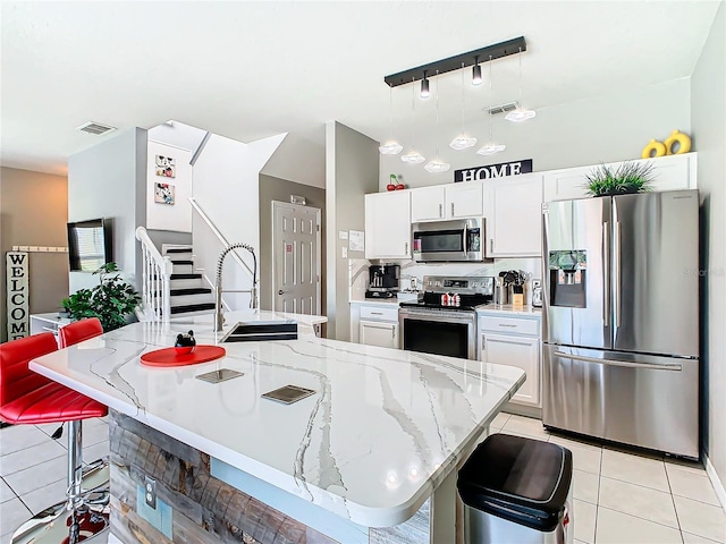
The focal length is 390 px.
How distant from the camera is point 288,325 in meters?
2.44

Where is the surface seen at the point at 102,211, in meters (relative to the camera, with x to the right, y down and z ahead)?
(-3.12, -0.73, 4.69)

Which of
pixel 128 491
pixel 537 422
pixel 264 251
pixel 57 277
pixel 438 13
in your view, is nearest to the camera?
pixel 128 491

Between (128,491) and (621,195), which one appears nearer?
(128,491)

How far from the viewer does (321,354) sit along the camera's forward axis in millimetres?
1801

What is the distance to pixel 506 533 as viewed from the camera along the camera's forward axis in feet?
3.42

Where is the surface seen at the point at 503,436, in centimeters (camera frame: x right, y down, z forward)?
(48, 56, 133)

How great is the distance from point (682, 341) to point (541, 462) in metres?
2.14

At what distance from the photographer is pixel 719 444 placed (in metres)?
2.30

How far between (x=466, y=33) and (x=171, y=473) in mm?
2858

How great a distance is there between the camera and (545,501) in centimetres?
99

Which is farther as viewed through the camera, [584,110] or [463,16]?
[584,110]

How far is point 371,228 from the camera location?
175 inches

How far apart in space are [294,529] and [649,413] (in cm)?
274

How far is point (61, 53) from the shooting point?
2.73 meters

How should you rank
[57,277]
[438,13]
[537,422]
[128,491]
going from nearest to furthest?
[128,491], [438,13], [537,422], [57,277]

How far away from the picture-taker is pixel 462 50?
8.89ft

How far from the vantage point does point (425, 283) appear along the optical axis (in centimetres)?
439

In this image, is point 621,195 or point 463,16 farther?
point 621,195

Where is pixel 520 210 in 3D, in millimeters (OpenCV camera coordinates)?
(1434, -564, 3566)

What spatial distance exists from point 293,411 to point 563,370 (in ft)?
8.56

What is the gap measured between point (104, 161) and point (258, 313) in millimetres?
3294

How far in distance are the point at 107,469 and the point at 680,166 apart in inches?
180
